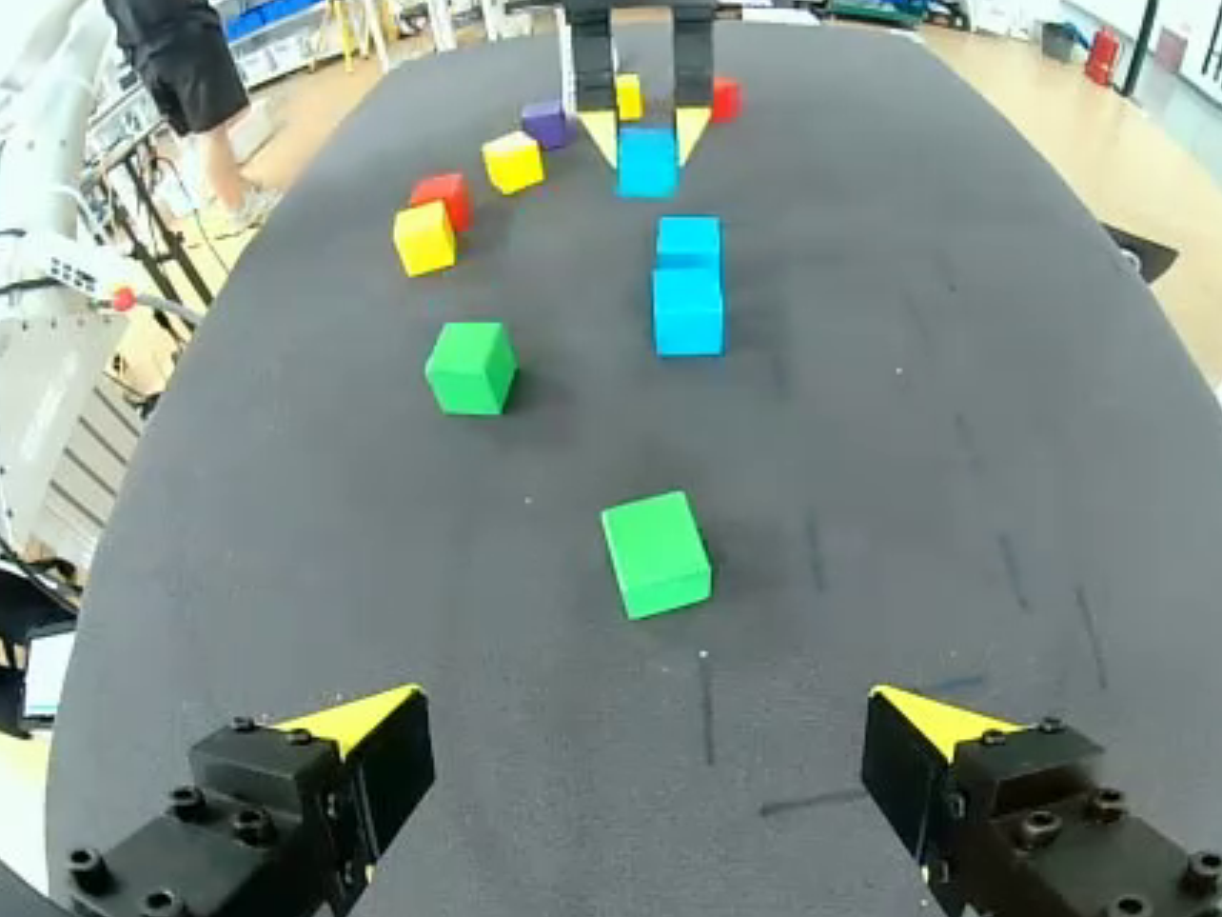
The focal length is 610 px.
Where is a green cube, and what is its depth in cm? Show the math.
Pixel: (652, 555)
Edges: (642, 500), (675, 609)
Apparent span = √((675 − 642)² + (609 − 500)²) = 114 px
Real span ≈ 3.9 cm
Depth = focal length × real span / apparent span = 610 × 3.9 / 114 = 20.9 cm
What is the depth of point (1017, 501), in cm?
23.3
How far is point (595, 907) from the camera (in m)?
0.160
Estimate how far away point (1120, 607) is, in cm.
20.4
